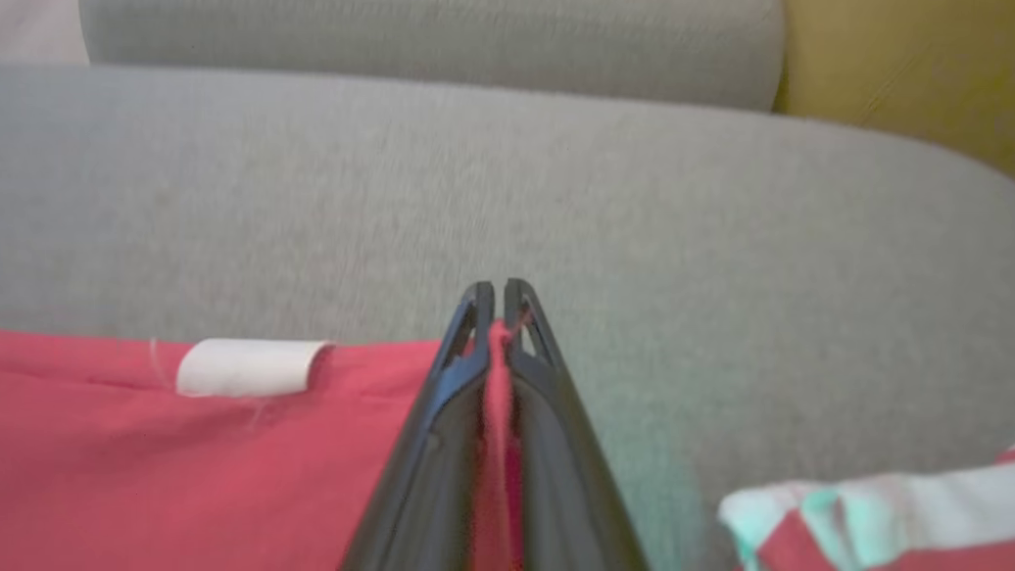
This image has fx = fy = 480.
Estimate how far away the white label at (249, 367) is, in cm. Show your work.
Actual span ~ 3.8 cm
Edges: (179, 366), (310, 369)
Span in pixels = sqrt((310 - 179)**2 + (369 - 366)**2) = 131 px
Depth = focal length * actual span / span in pixels = 480 * 3.8 / 131 = 13.9 cm
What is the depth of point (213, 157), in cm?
19.6
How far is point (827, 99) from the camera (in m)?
0.354
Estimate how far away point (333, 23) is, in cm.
33.0
